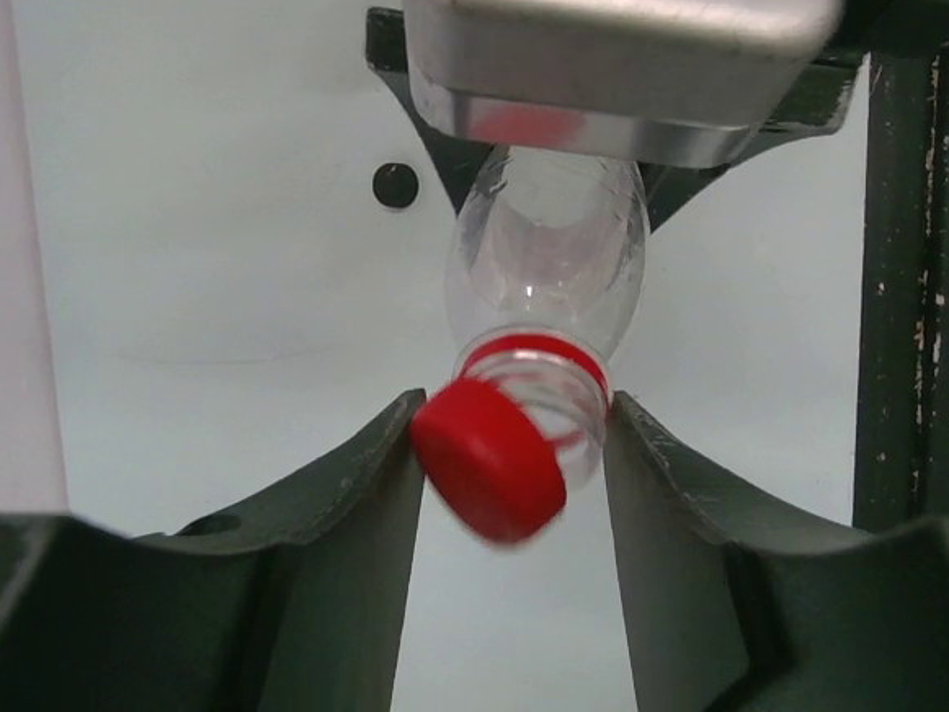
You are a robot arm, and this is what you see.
aligned with the bottle within 1 cm? -> no
Quick sanity check: is the small round red plastic cap closer than 2.2 cm to the end effector tips? -> no
The bottle: how far in front of the fingers, along the direction the hand points? Use cm. -> 1.4 cm
